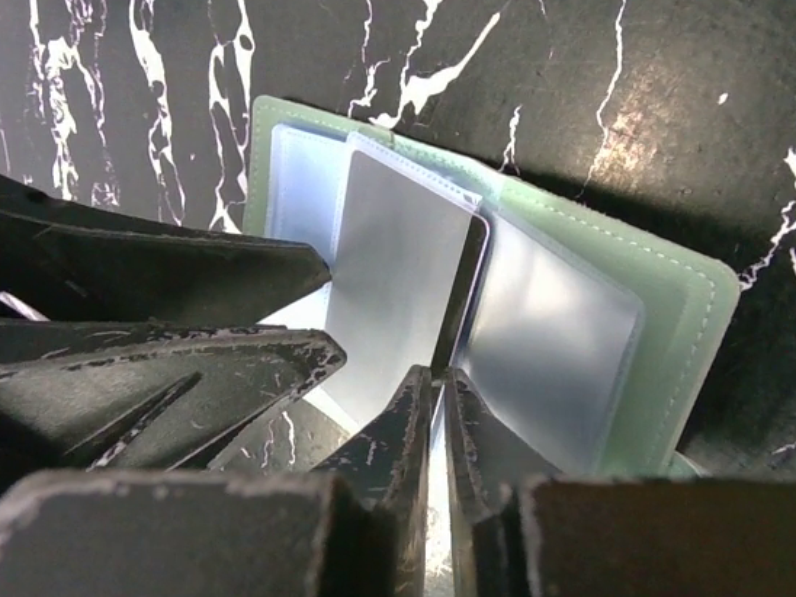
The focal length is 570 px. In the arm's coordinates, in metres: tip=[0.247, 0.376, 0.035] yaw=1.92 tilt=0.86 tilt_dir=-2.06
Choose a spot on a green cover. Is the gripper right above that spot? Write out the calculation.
Green cover: at (687, 289)
Going straight down, the gripper lands at: (457, 374)
Offset right in the image ≈ 0.057 m
Offset up in the image ≈ 0.031 m
Image right, in the arm's axes = (cos(yaw), sin(yaw)) = (cos(1.92), sin(1.92)) = (-0.342, 0.940)
Image up, in the arm's axes = (-sin(yaw), cos(yaw)) = (-0.940, -0.342)
Move = offset right · image right + offset up · image up = 0.057 · (-0.342, 0.940) + 0.031 · (-0.940, -0.342) = (-0.049, 0.043) m
Target = tip + move = (0.247, 0.376) + (-0.049, 0.043) = (0.198, 0.419) m
Distance to move = √((-0.049)² + 0.043²) = 0.065 m
Lined up (within 0.02 m)? 0.065 ≥ 0.02, so no
